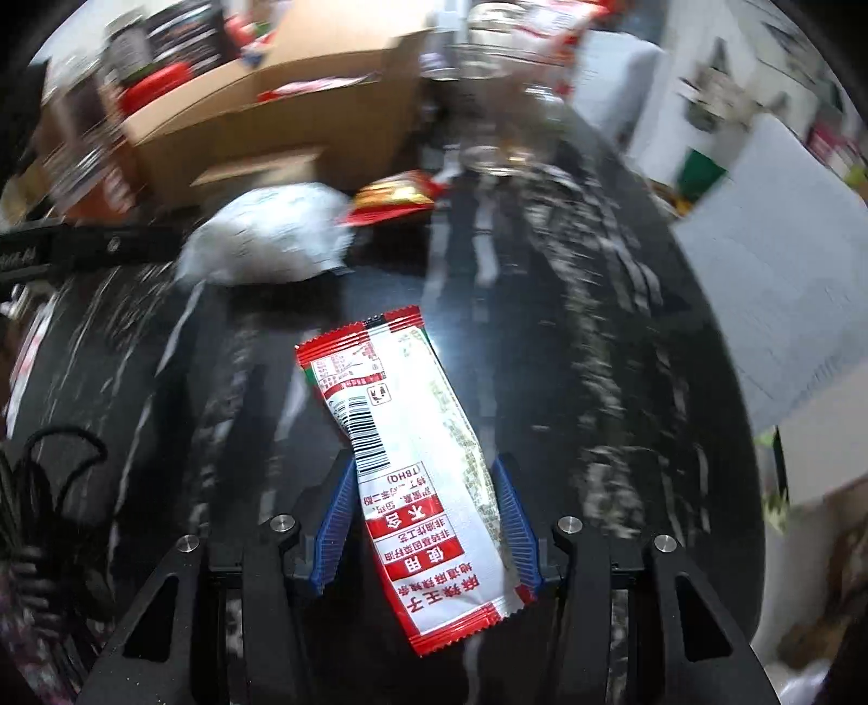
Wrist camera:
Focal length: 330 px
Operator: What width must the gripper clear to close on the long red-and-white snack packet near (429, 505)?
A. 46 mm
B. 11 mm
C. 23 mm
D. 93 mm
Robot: A
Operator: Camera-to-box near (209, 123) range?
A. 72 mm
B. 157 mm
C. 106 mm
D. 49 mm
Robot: B
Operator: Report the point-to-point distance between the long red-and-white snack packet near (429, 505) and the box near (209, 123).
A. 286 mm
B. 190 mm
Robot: A
